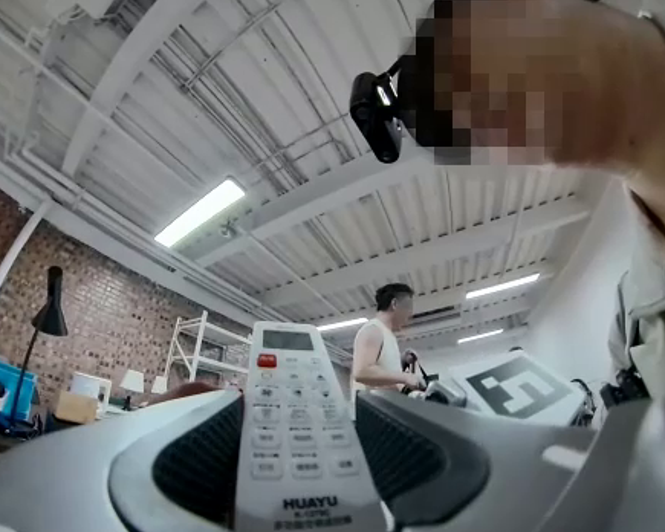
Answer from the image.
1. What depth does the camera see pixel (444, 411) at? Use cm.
Roughly 7.0cm.
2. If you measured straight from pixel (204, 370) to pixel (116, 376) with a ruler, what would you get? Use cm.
Looks like 125.5cm.
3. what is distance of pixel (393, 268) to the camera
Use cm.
About 330.8cm from the camera.
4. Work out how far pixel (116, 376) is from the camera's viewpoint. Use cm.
Pixel (116, 376) sits about 171.9cm away.
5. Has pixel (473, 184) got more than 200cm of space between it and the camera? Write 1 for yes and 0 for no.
1
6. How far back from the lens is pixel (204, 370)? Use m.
The depth is 2.825m.
